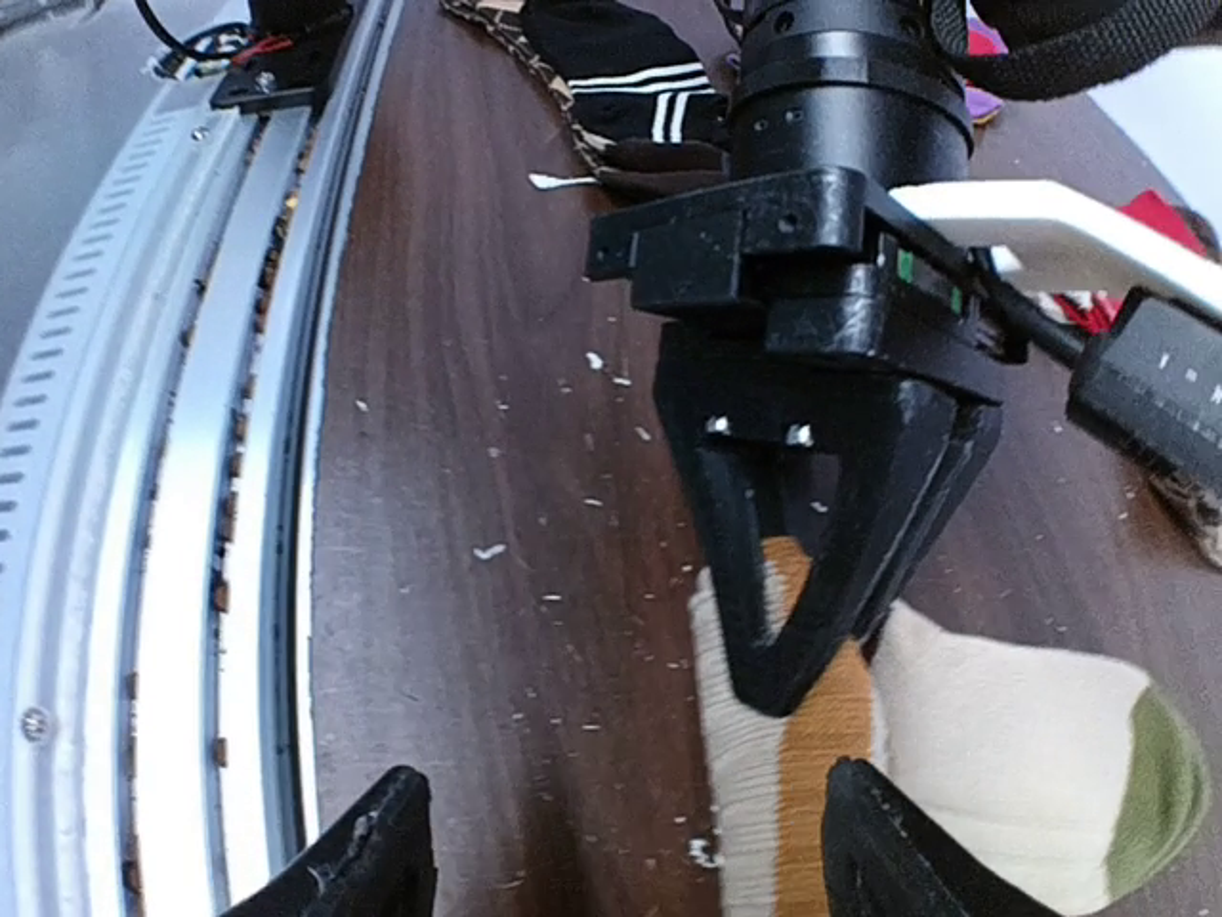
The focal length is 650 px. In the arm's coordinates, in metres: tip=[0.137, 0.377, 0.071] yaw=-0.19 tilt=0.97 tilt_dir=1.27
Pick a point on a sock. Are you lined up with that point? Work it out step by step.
Sock: pixel (1051, 759)
Where the gripper would land if lowered vertically: (589, 807)
Error right in the image ≈ 0.143 m
Error up in the image ≈ -0.003 m
Image right, in the arm's axes = (cos(yaw), sin(yaw)) = (cos(-0.19), sin(-0.19)) = (0.982, -0.189)
Image up, in the arm's axes = (-sin(yaw), cos(yaw)) = (0.189, 0.982)
Move = error right × image right + error up × image up = 0.143 × (0.982, -0.189) + (-0.003) × (0.189, 0.982) = (0.140, -0.030) m
Goal = tip + move = (0.137, 0.377) + (0.140, -0.030) = (0.277, 0.347) m
Length of the move = √(0.140² + (-0.030)²) = 0.143 m
Lined up (within 0.02 m)? 0.143 ≥ 0.02, so no
